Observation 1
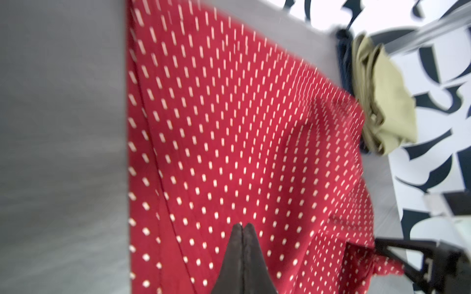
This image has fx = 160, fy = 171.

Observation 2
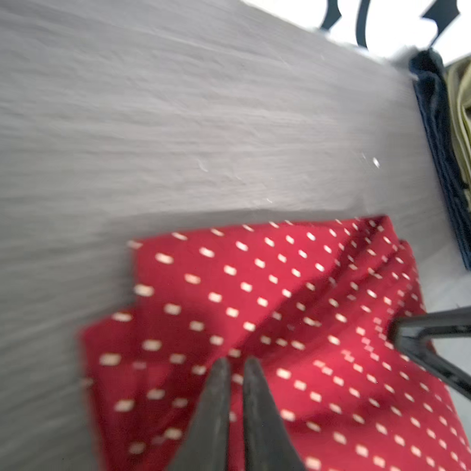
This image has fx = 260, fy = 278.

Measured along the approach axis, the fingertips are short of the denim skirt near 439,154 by twenty-six centimetres.
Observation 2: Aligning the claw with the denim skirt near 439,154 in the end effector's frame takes twenty-five centimetres to the right and two centimetres up.
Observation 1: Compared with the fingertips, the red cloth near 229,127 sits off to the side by one centimetre to the left.
